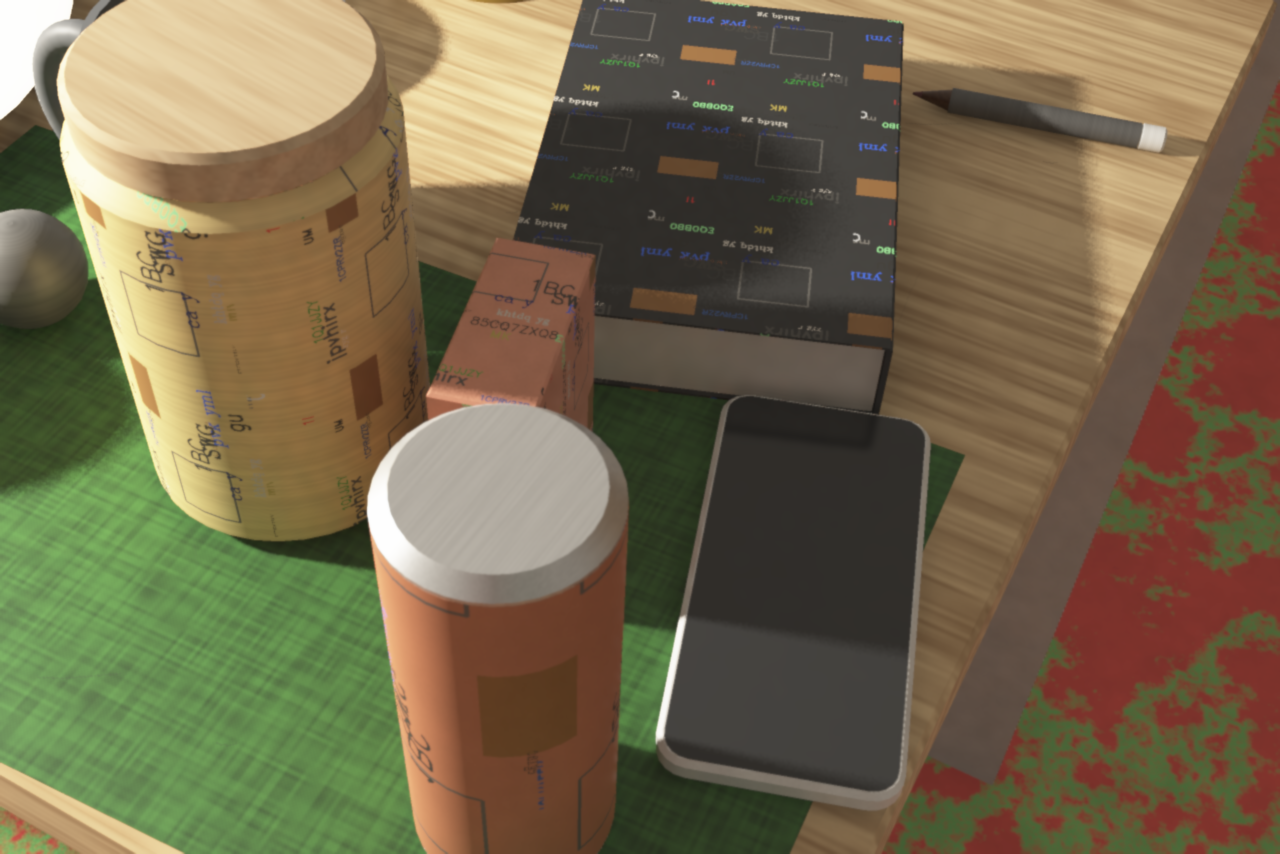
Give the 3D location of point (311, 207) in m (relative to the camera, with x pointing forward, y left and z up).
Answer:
(0.378, 0.081, 0.054)

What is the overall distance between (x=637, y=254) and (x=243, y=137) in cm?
17.5

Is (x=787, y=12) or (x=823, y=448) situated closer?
(x=823, y=448)

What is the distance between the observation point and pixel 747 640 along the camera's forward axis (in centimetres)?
44.0

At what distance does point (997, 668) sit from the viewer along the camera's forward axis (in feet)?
4.443

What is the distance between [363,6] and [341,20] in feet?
0.916

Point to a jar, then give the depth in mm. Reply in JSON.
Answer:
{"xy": [252, 250], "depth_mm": 378}

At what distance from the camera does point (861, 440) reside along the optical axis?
0.494 m

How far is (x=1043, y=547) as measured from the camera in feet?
4.022

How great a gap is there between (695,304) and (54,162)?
263mm

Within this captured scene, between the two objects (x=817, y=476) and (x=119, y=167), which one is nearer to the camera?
(x=119, y=167)

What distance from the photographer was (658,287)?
503 mm

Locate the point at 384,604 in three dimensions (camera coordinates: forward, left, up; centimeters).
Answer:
(32.3, 5.4, -3.7)

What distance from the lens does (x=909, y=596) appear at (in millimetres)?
453

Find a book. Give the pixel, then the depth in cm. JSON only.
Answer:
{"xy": [729, 196], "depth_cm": 53.6}

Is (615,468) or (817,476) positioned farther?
(817,476)

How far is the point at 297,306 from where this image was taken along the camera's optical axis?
15.59 inches

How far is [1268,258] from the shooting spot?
200.9cm

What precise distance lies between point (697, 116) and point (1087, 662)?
3.784ft
